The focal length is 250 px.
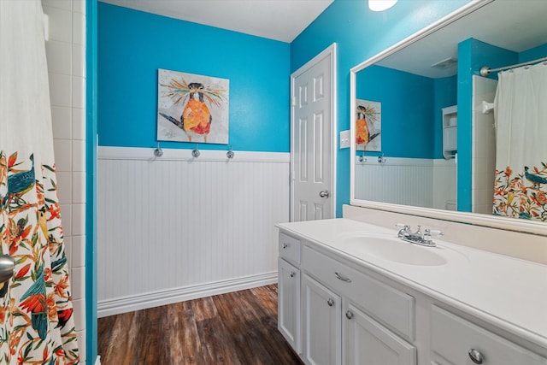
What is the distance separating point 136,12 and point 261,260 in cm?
243

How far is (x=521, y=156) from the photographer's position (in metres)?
0.97

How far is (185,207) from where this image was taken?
2.23 metres

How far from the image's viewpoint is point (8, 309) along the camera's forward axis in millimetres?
548

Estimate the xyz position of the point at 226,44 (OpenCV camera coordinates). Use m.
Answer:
(-0.44, -1.29, 2.37)

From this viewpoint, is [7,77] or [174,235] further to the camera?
[174,235]

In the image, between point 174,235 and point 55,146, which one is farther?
point 174,235

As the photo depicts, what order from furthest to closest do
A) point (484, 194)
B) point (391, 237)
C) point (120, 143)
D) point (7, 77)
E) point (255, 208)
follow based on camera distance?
1. point (255, 208)
2. point (120, 143)
3. point (391, 237)
4. point (484, 194)
5. point (7, 77)

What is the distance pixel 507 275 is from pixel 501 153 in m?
0.51

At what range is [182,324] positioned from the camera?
1858 mm

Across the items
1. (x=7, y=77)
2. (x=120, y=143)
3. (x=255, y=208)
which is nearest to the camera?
(x=7, y=77)

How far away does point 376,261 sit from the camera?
3.03 ft

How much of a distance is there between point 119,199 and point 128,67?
1063 millimetres

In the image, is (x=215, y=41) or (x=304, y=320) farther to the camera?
(x=215, y=41)

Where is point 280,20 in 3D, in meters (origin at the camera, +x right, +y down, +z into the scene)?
(0.06, -1.43, 2.22)

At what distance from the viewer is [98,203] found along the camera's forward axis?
195 centimetres

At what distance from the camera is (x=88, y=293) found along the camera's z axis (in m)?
1.21

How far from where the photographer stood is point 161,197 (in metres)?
2.14

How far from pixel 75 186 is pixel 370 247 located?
56.9 inches

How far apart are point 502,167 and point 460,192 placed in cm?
19

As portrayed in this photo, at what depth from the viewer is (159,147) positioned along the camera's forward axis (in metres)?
2.13

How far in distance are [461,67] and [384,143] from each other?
55cm

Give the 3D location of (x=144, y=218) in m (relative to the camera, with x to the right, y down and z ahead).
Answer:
(-1.07, 0.30, 2.09)
